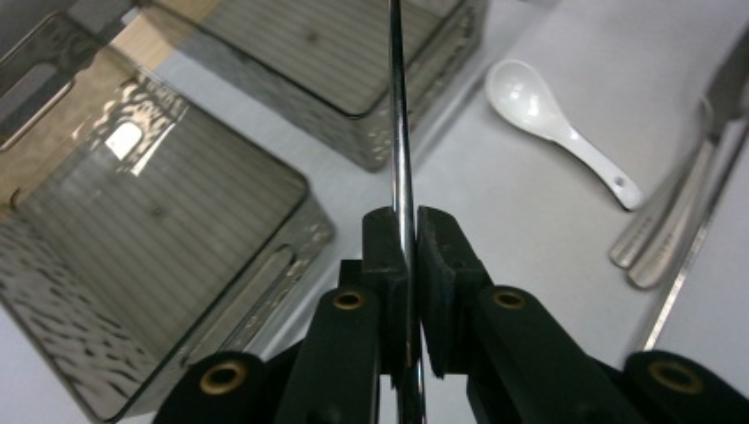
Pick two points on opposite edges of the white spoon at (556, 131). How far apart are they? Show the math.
Actual size ≈ 13.8 cm
Edge pixels: (492, 67), (635, 209)
Size in the image = √((635 - 492)² + (209 - 67)²) = 202 px
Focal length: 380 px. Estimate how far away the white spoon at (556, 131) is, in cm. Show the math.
Depth = focal length · actual size / size in the image = 380 · 13.8 / 202 = 26.0 cm
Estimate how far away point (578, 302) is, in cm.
24.0
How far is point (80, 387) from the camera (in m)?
0.187
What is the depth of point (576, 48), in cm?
29.9
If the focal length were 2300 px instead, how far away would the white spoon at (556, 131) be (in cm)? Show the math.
Depth = focal length · actual size / size in the image = 2300 · 13.8 / 202 = 157.1 cm
